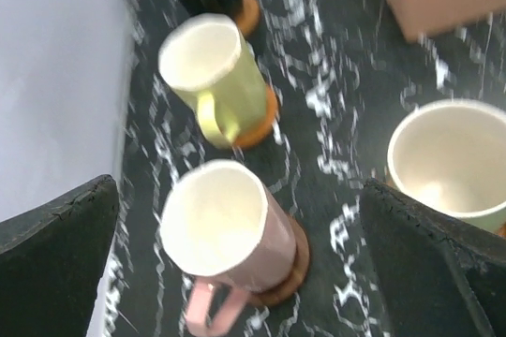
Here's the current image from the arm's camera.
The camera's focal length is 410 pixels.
(1) Robot self-check: advance 10 centimeters in gripper direction; still short of the pale pinkish cup @ column 227, row 237?
(1) Yes (2) No
Solution: (2)
(2) Does the pale pinkish cup @ column 227, row 237 lie left or right of the jaws?
(1) left (2) right
Solution: (1)
